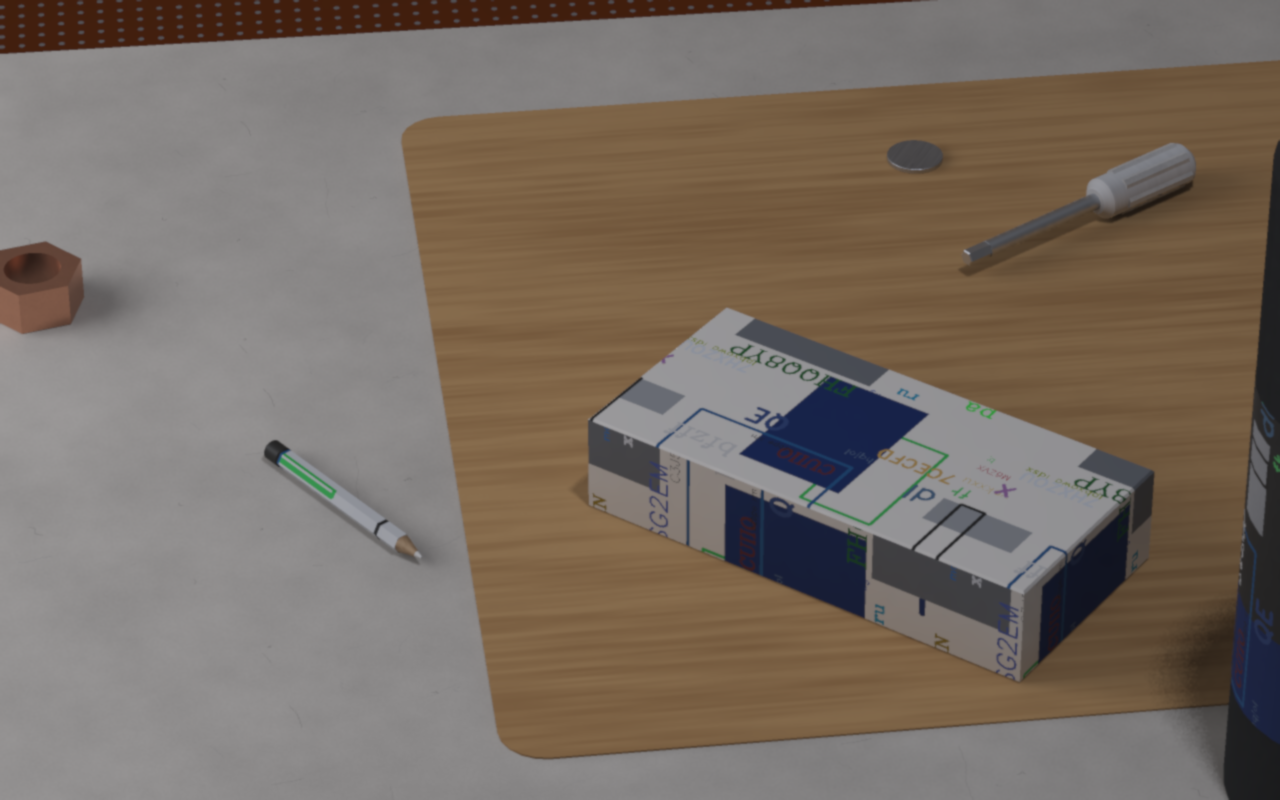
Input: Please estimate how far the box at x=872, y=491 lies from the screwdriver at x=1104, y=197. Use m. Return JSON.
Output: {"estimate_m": 0.24}
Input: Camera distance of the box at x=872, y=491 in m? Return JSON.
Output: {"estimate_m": 1.67}
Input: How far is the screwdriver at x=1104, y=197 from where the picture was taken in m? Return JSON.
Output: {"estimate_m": 1.87}
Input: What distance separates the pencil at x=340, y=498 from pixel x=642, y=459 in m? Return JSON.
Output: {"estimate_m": 0.11}
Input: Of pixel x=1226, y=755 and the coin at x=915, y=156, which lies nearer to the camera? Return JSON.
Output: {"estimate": "pixel x=1226, y=755"}
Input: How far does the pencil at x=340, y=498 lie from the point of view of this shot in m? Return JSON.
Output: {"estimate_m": 1.72}
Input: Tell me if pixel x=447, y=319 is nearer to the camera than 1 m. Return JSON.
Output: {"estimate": false}
